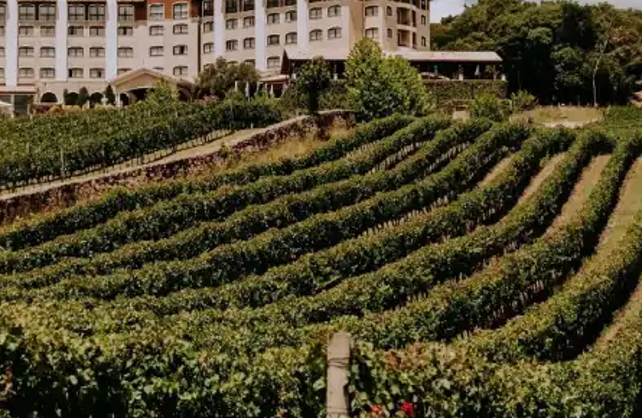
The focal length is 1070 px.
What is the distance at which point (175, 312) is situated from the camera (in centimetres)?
3164

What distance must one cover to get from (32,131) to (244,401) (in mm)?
53943

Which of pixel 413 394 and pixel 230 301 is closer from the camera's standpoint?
pixel 413 394

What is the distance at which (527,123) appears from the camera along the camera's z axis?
75.7 meters

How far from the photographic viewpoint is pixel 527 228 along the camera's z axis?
46.6 meters

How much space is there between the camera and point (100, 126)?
218 feet

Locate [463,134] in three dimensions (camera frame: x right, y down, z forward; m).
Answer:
(8.29, -4.34, 63.26)

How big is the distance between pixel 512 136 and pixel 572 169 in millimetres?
7348

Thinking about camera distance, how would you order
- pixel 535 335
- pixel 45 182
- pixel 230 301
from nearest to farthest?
1. pixel 535 335
2. pixel 230 301
3. pixel 45 182

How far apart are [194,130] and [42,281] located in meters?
29.8

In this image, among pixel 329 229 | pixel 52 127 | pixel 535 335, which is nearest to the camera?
pixel 535 335

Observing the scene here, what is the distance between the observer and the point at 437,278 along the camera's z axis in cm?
3860

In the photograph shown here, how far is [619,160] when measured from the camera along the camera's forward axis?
60117 mm

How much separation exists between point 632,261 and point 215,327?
21048mm

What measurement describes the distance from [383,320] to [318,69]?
50.5m

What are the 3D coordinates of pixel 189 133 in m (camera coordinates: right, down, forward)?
(-7.92, -4.57, 64.21)

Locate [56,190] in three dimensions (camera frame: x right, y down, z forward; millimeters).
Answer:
(-12398, -844, 49582)

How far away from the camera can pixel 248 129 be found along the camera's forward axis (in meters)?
68.4

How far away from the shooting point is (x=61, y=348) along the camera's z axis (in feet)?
39.3

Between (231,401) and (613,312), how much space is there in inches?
993

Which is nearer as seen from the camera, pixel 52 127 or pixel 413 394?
pixel 413 394

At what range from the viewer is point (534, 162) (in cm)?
5921

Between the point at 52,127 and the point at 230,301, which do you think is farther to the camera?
the point at 52,127
